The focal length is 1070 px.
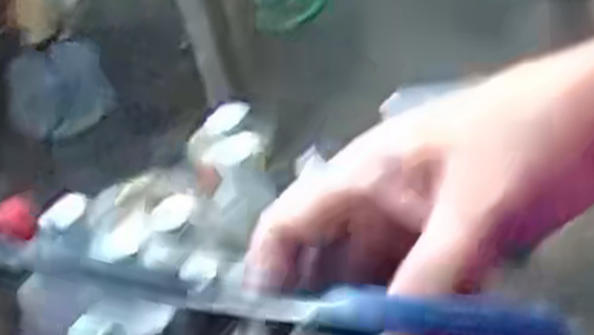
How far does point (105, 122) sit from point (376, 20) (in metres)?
0.420

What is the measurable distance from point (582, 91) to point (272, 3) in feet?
3.881

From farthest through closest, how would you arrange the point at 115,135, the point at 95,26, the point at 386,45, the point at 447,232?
the point at 95,26 > the point at 386,45 > the point at 115,135 > the point at 447,232

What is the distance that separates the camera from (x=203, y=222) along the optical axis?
0.952 m

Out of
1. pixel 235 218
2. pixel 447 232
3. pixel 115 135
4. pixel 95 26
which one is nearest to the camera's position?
pixel 447 232

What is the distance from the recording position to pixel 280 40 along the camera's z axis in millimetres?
1511

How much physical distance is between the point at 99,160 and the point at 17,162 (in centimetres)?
9.4

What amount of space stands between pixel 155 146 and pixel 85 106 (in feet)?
0.306

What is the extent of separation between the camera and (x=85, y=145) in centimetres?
128.1

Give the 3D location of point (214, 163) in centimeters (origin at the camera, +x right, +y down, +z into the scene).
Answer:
(-7.7, -0.4, 99.8)

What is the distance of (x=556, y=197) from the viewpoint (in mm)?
323

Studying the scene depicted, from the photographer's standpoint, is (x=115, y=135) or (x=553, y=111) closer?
(x=553, y=111)

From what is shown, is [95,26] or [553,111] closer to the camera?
[553,111]

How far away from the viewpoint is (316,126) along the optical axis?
5.196 feet

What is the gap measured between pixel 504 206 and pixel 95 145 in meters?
1.011

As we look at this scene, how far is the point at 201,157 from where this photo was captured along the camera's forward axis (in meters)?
1.013

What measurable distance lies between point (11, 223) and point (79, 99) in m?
0.430

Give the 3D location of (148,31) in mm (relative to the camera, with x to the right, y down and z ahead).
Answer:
(-231, -211, 1666)

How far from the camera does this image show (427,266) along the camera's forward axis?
32.0cm

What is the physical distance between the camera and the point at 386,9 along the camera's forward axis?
1.467 meters

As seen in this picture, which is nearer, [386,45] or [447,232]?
[447,232]

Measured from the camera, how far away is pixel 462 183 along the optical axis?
31.3cm

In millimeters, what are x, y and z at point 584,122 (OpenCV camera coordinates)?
(89, -14, 327)
